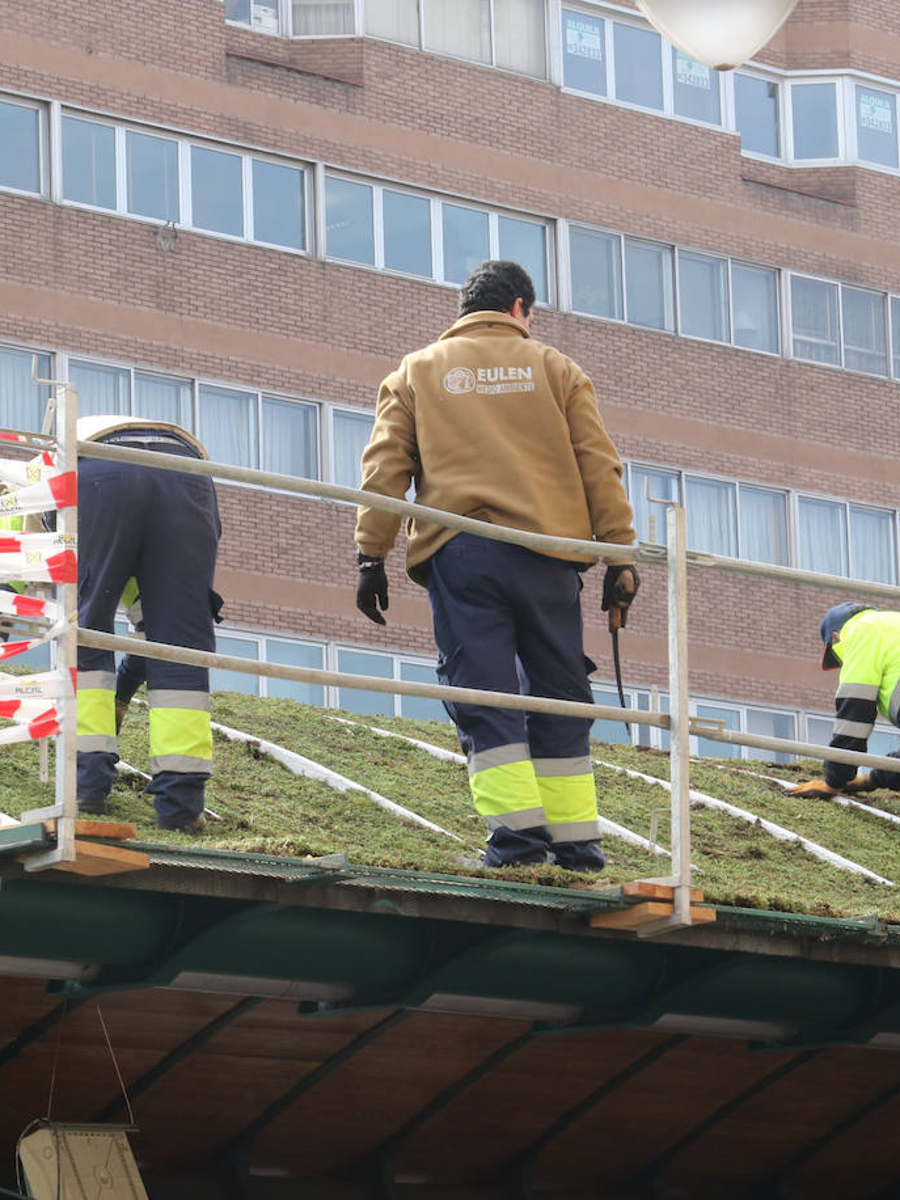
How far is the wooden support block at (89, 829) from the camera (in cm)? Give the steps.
Edges: (43, 826), (136, 831)
True size: about 28.3 cm
Size in the image = sqrt((136 - 43)^2 + (831 - 826)^2) = 93 px
Focal length: about 5310 px
Distance from the camera = focal length * true size / size in the image = 5310 * 28.3 / 93 = 1615.8 cm
